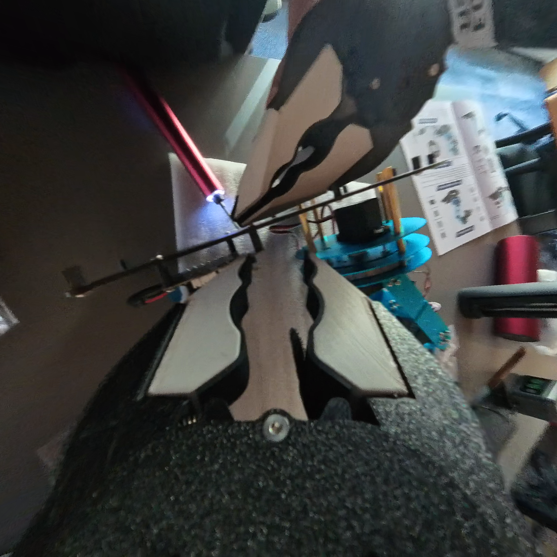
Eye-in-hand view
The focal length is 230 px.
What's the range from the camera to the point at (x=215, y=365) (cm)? 6.9 cm
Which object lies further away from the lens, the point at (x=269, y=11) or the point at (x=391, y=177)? The point at (x=269, y=11)
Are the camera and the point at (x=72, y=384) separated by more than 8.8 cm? Yes
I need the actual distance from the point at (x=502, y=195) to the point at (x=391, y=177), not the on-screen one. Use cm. 56.0 cm
